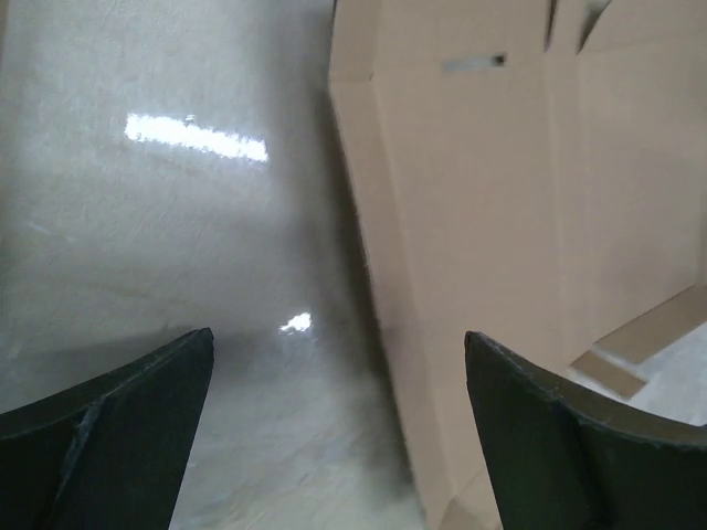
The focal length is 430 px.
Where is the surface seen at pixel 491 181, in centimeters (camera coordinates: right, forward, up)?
(6.5, 21.5, 4.4)

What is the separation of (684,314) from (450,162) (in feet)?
0.898

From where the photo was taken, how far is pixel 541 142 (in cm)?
23.3

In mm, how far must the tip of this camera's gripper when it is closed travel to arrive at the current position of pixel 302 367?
35

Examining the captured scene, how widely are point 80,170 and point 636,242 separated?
1.096ft

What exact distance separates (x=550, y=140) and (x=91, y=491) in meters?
0.247

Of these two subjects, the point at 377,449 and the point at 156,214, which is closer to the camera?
the point at 156,214

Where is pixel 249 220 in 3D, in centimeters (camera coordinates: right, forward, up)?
(-4.0, 15.4, 1.7)

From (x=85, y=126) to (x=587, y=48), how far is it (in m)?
0.253

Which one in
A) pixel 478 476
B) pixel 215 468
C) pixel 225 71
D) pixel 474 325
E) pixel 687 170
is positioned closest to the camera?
pixel 225 71

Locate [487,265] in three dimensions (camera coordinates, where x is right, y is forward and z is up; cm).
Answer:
(6.6, 22.4, 0.2)

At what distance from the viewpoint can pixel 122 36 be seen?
0.407 feet

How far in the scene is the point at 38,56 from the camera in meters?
0.115

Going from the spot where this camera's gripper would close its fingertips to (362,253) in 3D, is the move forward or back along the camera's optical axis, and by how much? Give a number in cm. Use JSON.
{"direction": "forward", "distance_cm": 3.3}

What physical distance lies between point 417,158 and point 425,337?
84 millimetres

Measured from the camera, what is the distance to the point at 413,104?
18.2cm

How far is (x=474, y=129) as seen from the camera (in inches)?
8.03

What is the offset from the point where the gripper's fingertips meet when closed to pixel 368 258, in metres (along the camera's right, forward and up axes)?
(0.011, 0.033, 0.028)

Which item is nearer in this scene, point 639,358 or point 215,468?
point 215,468

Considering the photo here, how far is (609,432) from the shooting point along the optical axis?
0.219 ft

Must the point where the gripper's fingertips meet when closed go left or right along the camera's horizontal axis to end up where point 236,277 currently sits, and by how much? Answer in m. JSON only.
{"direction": "left", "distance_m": 0.036}

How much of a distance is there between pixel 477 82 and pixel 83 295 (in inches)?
7.21

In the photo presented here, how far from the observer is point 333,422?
18.8 cm

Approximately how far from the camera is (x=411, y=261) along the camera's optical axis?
0.195 m

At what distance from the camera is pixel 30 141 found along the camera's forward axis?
0.117 meters

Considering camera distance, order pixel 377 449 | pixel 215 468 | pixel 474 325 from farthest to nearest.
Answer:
pixel 474 325 → pixel 377 449 → pixel 215 468

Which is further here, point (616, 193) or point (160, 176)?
point (616, 193)
